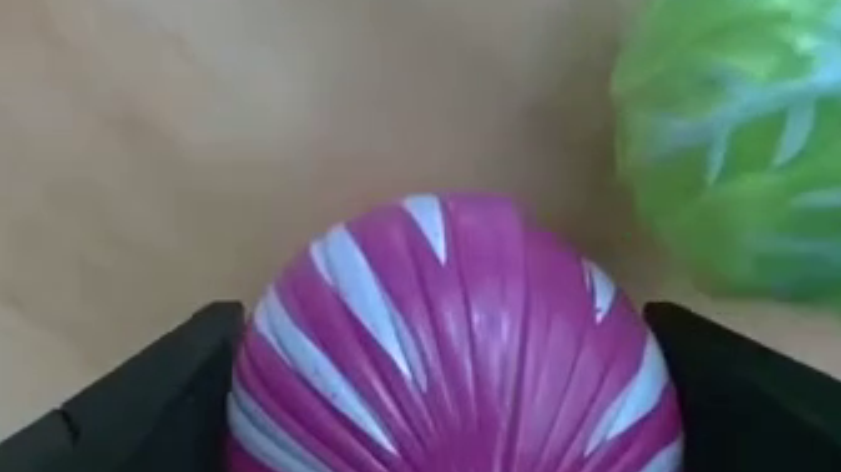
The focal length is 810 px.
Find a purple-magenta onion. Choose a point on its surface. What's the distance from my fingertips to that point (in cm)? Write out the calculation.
Where the fingertips would meet: at (470, 343), depth ≈ 10.9 cm
Purple-magenta onion: at (452, 408), depth ≈ 7.4 cm
Forward = object depth − fingertip depth = 7.4 − 10.9 = -3.5 cm
Right of the fingertips ≈ -0.5 cm
Down from the fingertips ≈ 0.0 cm
Straight-line distance = √(forward² + right² + down²) = √((-3.5)² + (-0.5)² + 0.0²) = 3.5 cm
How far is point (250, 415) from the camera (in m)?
0.080
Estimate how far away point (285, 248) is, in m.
0.114
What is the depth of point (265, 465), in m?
0.079
